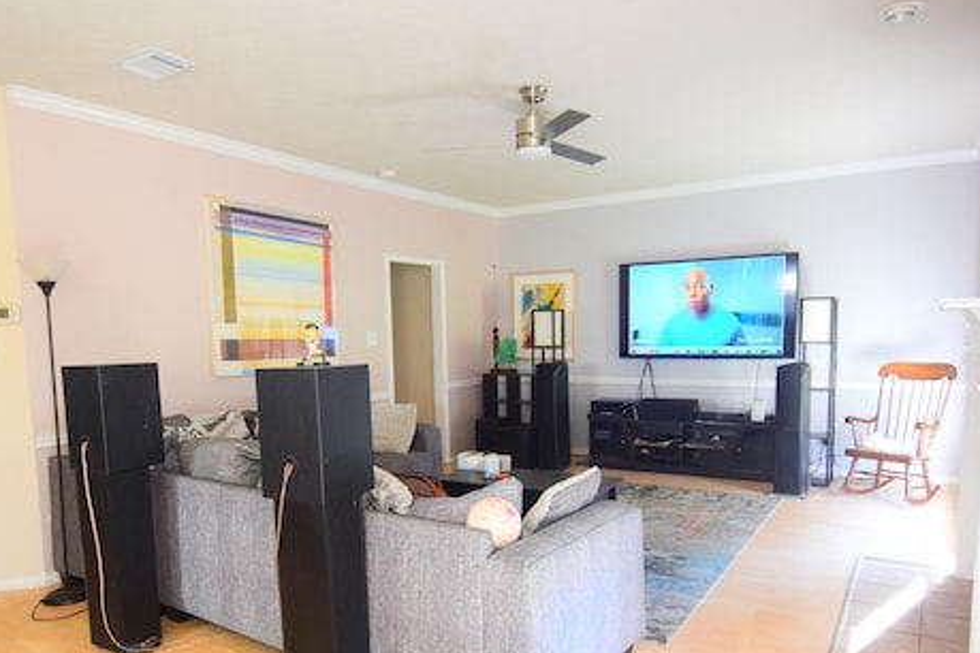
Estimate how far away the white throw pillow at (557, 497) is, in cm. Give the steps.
Edge pixels: (523, 520), (603, 479)
True size ≈ 32.8 cm
Apparent size = √((603 − 523)² + (520 − 479)²) = 90 px
Focal length ≈ 720 px
Distance from the camera = focal length × true size ÷ apparent size = 720 × 32.8 ÷ 90 = 262.4 cm
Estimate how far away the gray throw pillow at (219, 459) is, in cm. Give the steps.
Edge pixels: (177, 456), (260, 463)
True size ≈ 36.1 cm
Apparent size = √((260 − 177)² + (463 − 456)²) = 83 px
Distance from the camera = focal length × true size ÷ apparent size = 720 × 36.1 ÷ 83 = 313.2 cm
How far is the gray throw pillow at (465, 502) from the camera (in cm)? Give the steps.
Edge pixels: (407, 515), (522, 490)
True size ≈ 40.6 cm
Apparent size = √((522 − 407)² + (515 − 490)²) = 118 px
Distance from the camera = focal length × true size ÷ apparent size = 720 × 40.6 ÷ 118 = 247.7 cm
